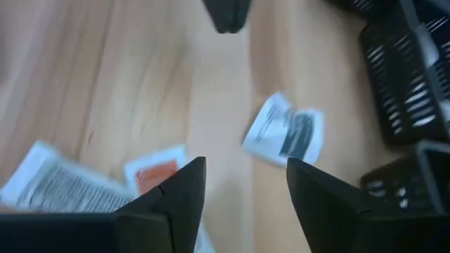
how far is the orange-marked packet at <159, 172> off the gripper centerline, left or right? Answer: left: 4.6 cm
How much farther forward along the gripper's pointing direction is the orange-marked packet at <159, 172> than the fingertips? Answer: about 0.9 cm
